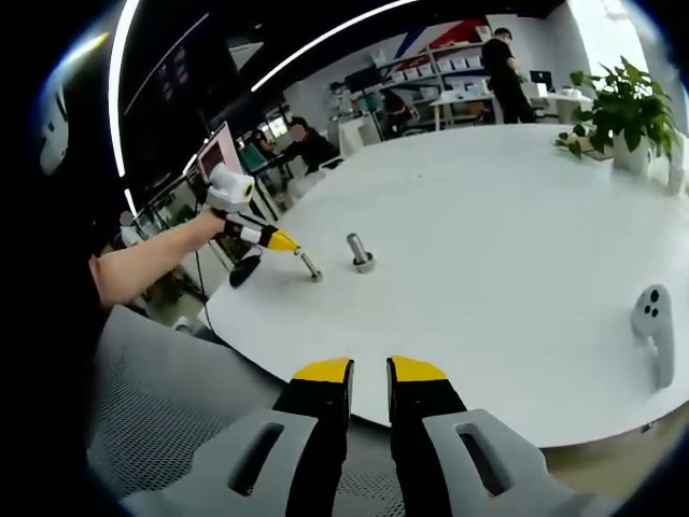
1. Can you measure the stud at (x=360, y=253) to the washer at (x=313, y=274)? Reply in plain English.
That's roughly 10.4 centimetres.
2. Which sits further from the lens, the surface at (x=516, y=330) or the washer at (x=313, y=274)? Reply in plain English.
I think the washer at (x=313, y=274).
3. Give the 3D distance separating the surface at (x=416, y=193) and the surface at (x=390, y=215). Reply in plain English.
About 10.4 centimetres.
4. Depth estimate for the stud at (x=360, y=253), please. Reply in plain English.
Roughly 37.4 centimetres from the viewpoint.
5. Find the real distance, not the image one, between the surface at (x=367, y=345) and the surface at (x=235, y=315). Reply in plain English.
Best guess: 32.9 centimetres.
